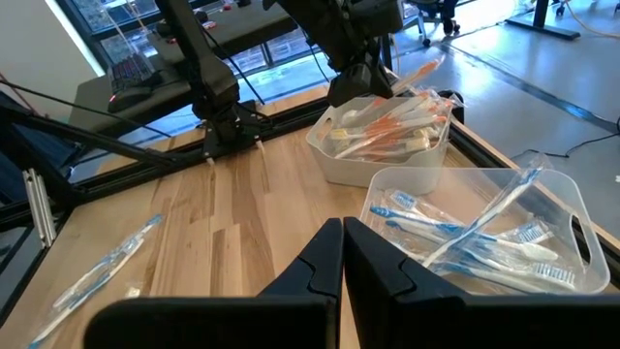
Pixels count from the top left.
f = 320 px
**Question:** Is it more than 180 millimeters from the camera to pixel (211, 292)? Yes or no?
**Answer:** Yes

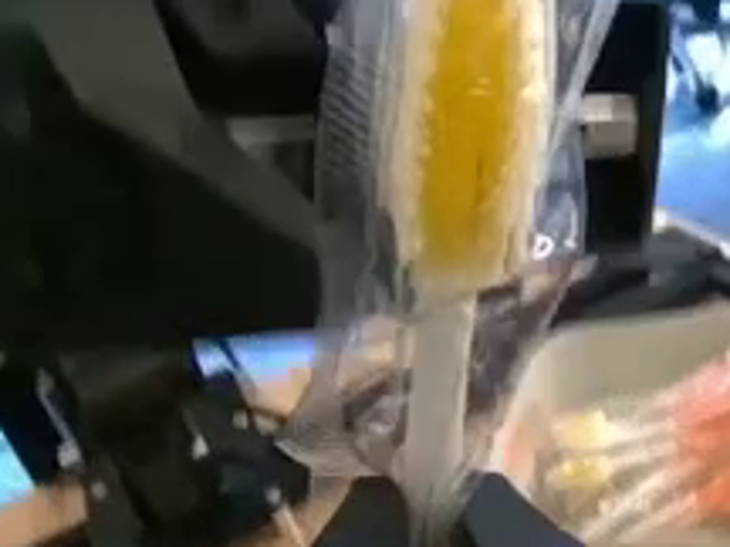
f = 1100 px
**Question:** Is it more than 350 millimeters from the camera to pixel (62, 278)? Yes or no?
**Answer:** No

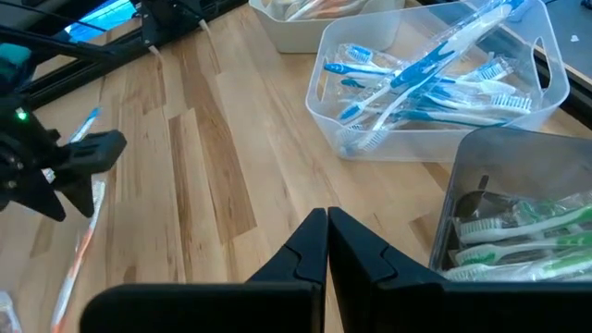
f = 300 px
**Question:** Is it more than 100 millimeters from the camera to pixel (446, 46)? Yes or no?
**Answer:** Yes

